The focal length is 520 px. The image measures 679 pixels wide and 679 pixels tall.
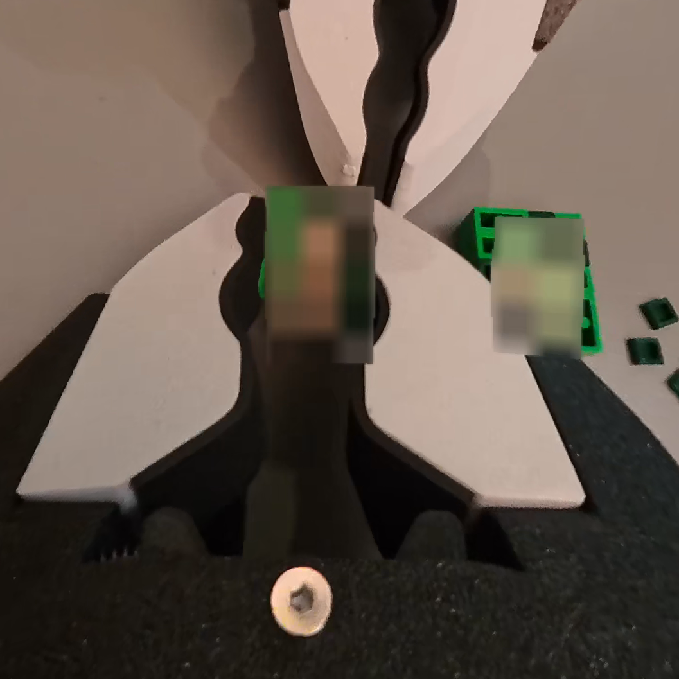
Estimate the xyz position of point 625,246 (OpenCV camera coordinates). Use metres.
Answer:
(0.092, -0.032, 0.170)

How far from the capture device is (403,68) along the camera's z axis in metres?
0.17

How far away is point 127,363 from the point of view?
0.08 m

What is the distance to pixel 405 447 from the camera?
0.07 m

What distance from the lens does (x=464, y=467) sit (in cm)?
7.1

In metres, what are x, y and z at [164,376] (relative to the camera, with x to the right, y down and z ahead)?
(-0.026, 0.005, 0.078)

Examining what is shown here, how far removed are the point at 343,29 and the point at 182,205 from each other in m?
0.07

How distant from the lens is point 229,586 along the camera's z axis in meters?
0.06

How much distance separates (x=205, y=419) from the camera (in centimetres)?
7.3

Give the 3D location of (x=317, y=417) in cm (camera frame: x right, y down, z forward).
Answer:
(-0.7, 2.0, 14.9)

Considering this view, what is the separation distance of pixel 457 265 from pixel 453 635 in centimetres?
6.4

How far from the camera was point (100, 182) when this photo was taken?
151 mm

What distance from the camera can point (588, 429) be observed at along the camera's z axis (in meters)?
0.08

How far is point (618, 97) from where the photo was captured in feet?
0.59
